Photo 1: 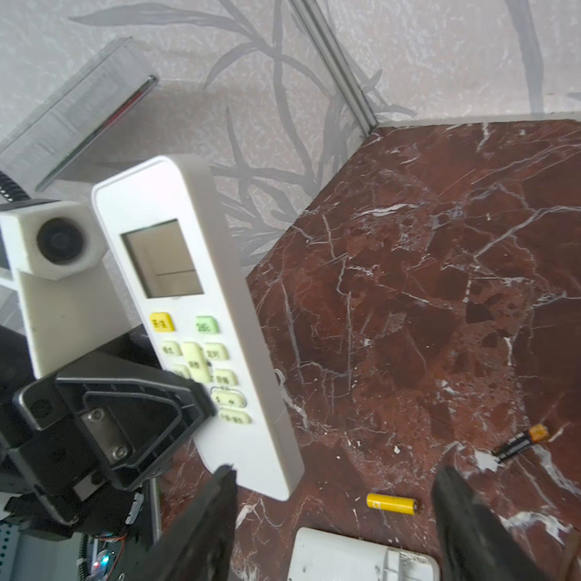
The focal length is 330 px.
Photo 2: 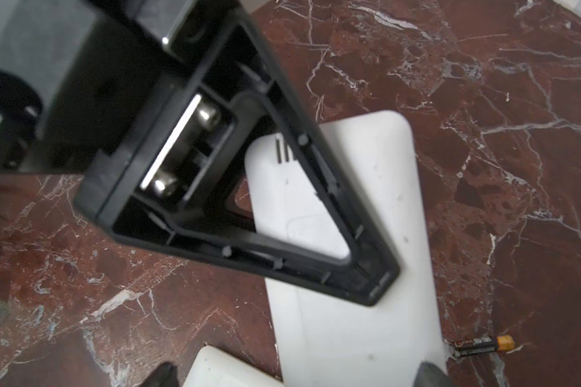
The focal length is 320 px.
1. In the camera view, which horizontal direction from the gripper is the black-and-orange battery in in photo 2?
Right
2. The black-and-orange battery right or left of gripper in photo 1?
Right
